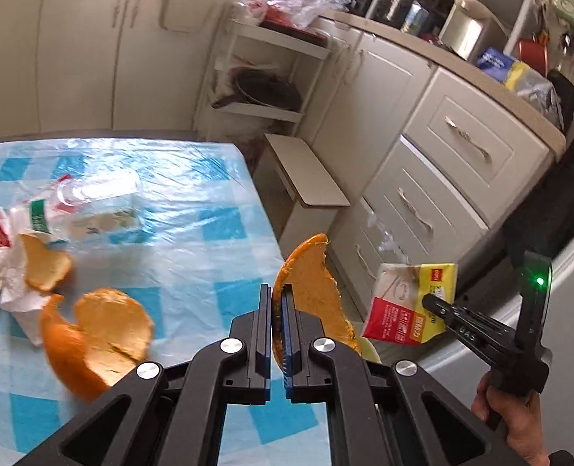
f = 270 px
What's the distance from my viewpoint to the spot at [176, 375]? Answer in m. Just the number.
0.070
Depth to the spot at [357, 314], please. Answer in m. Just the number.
0.840
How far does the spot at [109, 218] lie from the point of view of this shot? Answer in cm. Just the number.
22.7
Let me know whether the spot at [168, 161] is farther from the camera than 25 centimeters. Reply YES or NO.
YES
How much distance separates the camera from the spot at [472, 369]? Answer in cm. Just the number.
34.5
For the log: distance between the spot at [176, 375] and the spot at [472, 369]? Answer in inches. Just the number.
19.7
